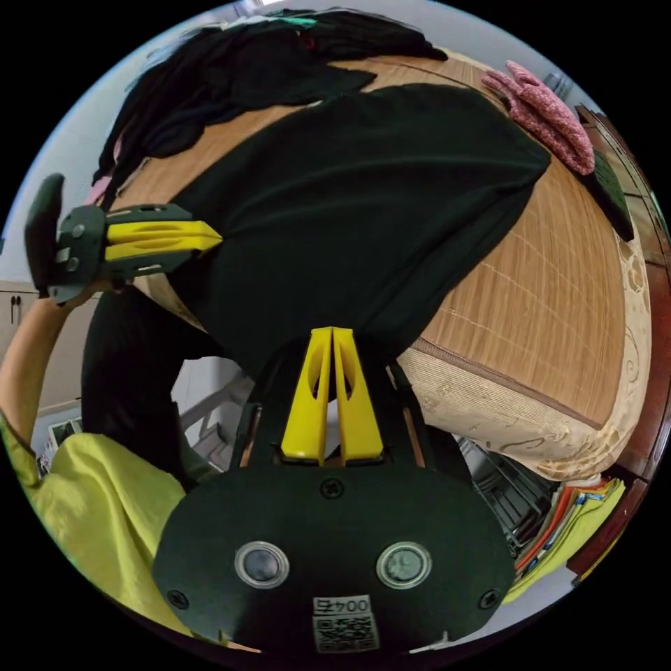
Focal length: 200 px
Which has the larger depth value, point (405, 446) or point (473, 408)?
point (473, 408)
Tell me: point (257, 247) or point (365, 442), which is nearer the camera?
point (365, 442)
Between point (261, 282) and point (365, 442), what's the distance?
16.8 centimeters
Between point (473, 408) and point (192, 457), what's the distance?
50.3 centimeters
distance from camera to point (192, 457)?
30.2 centimeters
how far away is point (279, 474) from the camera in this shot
4.7 centimeters
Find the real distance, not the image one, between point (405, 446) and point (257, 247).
20.2 centimeters
